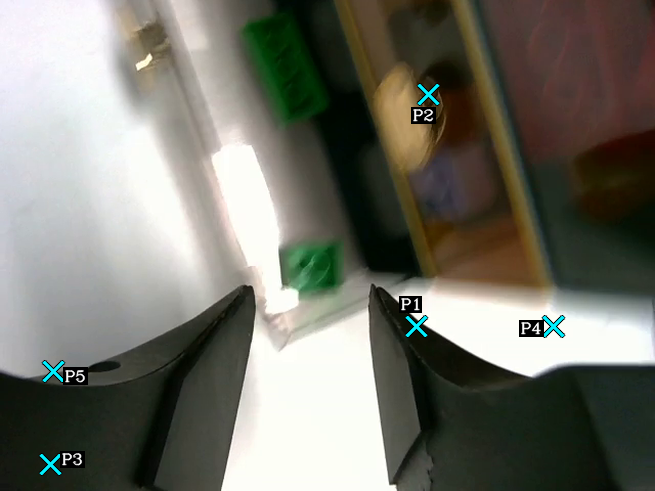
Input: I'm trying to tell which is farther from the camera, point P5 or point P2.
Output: Point P5
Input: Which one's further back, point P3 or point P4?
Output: Point P4
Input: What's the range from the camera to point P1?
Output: About 4.1 inches
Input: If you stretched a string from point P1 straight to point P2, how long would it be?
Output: About 3.9 inches
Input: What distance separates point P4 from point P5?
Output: About 15.0 inches
